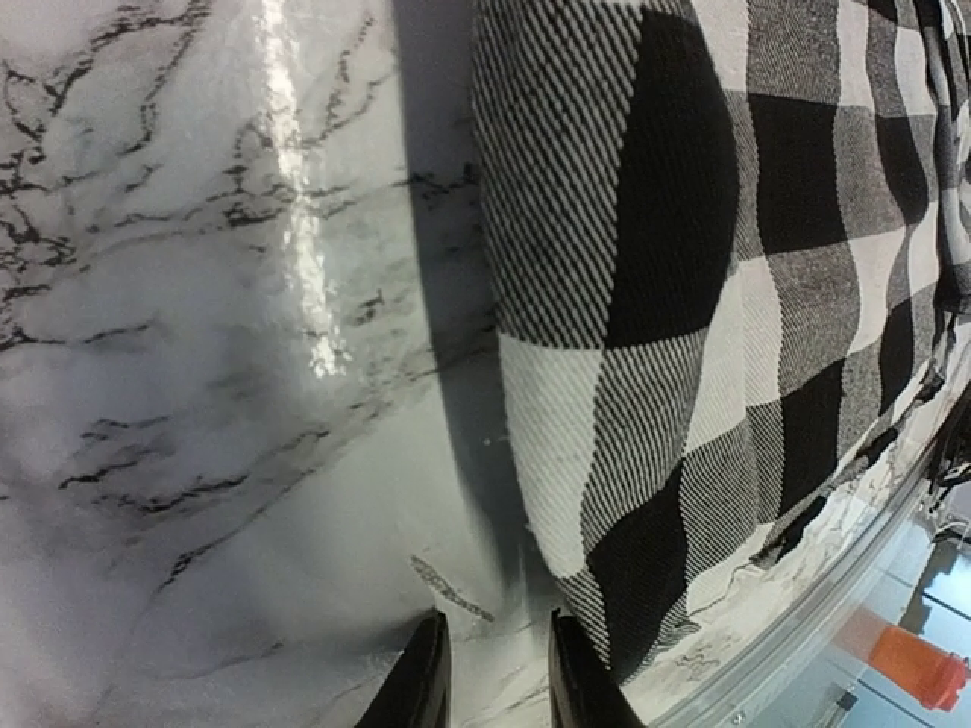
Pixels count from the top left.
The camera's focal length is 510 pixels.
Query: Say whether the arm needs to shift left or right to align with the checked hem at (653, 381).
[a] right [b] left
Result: a
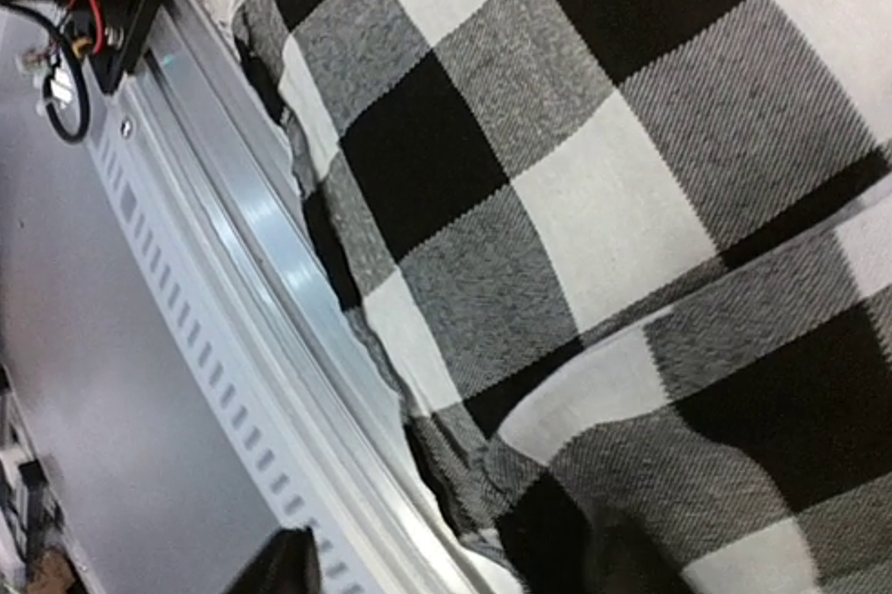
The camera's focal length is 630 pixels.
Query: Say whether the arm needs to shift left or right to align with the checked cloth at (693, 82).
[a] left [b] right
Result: b
